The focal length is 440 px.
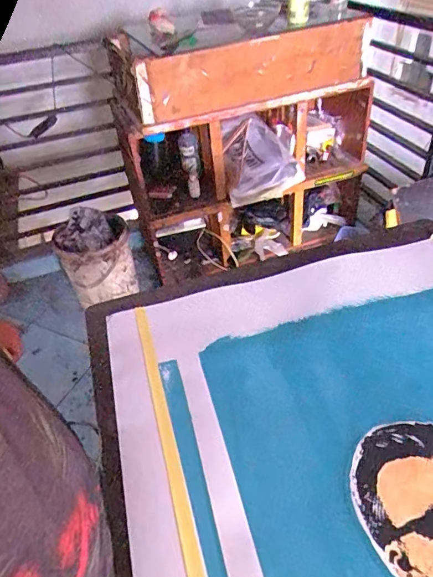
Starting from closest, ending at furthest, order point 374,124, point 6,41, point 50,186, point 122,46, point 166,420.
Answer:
point 166,420
point 122,46
point 6,41
point 374,124
point 50,186

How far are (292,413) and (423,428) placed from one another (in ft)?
0.60

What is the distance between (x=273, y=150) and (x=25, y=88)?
1212 mm

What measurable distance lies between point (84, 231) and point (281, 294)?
1130 millimetres

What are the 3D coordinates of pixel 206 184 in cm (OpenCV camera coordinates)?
(-4.3, -43.5, 183.4)

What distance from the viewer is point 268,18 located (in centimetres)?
137.8

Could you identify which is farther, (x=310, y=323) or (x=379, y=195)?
(x=379, y=195)

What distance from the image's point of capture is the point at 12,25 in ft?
5.70

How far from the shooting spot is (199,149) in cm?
173.7

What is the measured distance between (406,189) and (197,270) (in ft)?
3.08

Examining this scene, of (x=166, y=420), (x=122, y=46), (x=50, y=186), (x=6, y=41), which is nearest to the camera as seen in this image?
(x=166, y=420)

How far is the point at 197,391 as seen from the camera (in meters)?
0.70

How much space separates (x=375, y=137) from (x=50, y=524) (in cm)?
212.2

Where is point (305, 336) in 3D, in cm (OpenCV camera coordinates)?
(15.8, 8.5, 78.4)

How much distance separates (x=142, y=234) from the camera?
2.06 metres

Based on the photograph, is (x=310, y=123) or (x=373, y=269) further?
(x=310, y=123)

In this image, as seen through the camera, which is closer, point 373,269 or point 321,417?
point 321,417

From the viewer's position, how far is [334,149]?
1934 mm

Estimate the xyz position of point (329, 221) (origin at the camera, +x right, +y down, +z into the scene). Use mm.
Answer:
(540, -318, 2098)

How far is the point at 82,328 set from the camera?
185.1 cm

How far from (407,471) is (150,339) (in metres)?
0.45

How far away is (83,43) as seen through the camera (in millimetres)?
1607

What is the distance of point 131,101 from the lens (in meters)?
1.50
